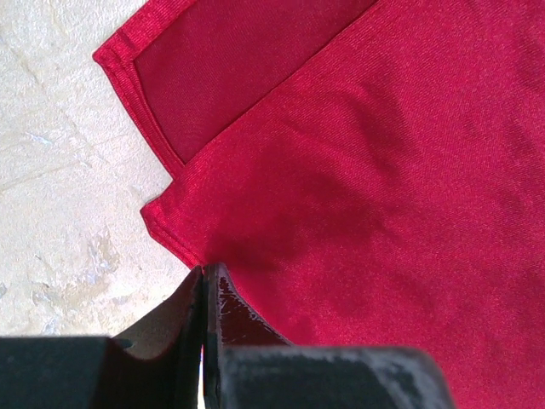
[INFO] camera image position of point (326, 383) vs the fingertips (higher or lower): Lower.
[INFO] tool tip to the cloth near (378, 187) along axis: 0.2 in.
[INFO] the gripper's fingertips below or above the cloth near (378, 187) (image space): Below.
